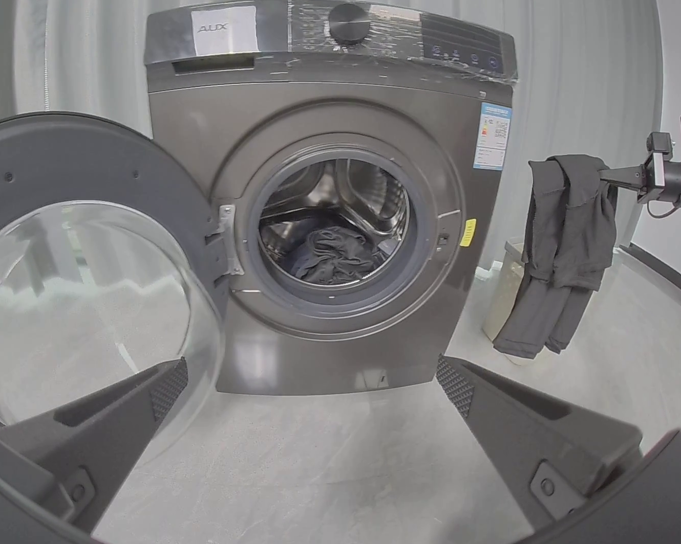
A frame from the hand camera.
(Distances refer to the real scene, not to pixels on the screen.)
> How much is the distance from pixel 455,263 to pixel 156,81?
About 60 cm
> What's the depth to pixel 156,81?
About 26 cm
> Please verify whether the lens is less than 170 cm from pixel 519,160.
Yes
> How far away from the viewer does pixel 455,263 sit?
About 51 cm
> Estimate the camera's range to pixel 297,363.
About 60 cm
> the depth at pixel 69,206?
About 16 cm
